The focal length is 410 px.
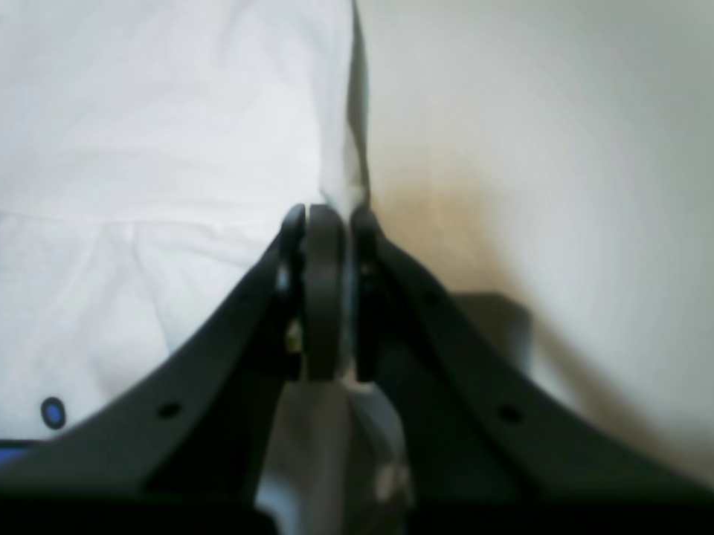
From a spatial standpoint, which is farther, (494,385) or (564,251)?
(564,251)

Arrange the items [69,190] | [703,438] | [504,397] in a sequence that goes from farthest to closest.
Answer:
[69,190] → [703,438] → [504,397]

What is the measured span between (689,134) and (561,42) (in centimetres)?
4.0

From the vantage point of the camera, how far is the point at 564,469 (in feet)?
0.163

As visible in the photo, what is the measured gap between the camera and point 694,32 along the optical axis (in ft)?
0.351

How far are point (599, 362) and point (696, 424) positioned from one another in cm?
2.6

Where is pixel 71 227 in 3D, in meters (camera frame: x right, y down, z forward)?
(-0.104, -0.015, 0.143)

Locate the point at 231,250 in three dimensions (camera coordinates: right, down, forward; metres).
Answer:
(-0.041, -0.006, 0.130)

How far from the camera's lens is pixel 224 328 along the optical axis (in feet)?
0.247

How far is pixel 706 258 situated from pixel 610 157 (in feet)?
0.112

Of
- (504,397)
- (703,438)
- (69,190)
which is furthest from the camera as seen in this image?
(69,190)

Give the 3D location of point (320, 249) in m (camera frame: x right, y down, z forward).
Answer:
(-0.008, -0.004, 0.093)

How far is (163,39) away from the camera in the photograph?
0.147 meters

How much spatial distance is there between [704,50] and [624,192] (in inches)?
1.59

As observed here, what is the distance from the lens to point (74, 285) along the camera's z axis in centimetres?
14.3

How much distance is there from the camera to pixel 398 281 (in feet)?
0.291

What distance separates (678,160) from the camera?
0.352 ft

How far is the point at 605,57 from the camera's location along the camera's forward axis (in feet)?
0.365

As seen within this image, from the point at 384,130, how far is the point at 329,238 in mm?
47

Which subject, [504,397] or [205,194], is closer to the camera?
[504,397]

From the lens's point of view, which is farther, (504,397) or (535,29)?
(535,29)

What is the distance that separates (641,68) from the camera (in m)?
0.109

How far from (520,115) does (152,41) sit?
0.132m
